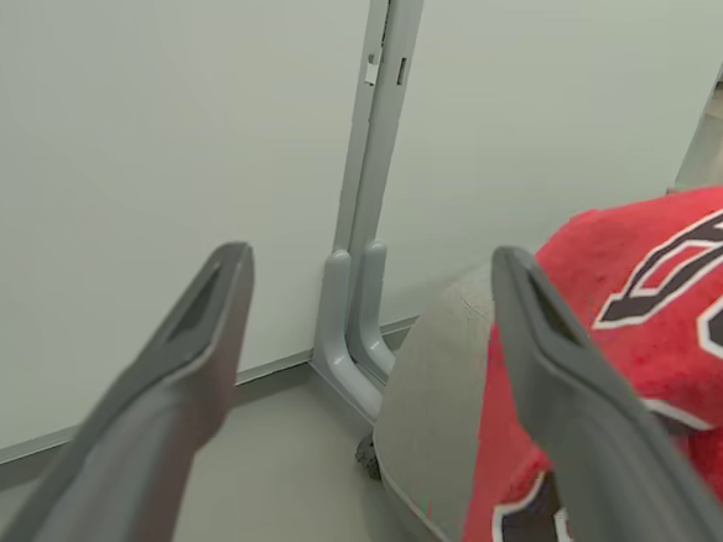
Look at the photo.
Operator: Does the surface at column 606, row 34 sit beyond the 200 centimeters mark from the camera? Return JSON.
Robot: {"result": false}
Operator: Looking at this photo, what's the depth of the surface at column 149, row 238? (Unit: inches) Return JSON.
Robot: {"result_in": 25.0}
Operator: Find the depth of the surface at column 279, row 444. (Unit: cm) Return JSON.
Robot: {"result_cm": 81.9}
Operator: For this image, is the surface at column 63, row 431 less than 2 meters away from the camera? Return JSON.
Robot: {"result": true}
